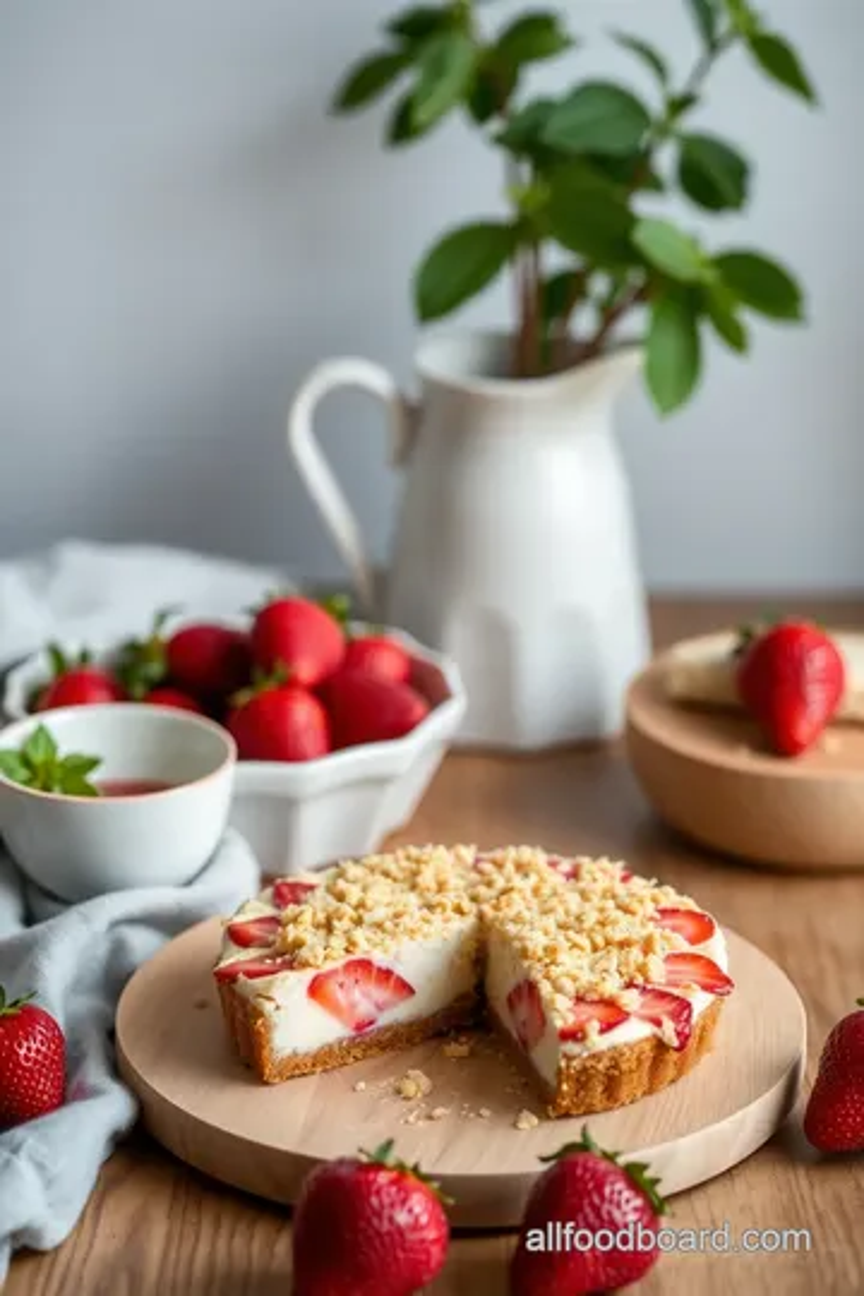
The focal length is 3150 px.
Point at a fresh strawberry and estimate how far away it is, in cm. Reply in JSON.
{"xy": [790, 682], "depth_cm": 114.0}
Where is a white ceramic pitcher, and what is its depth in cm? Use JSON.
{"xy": [505, 531], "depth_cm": 123.1}
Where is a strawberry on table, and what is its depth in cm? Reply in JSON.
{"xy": [368, 1230], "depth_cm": 85.0}
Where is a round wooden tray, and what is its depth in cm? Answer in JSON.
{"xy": [464, 1088], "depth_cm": 95.5}
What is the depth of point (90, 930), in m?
1.015
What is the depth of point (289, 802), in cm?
110.3
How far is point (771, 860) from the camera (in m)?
1.135
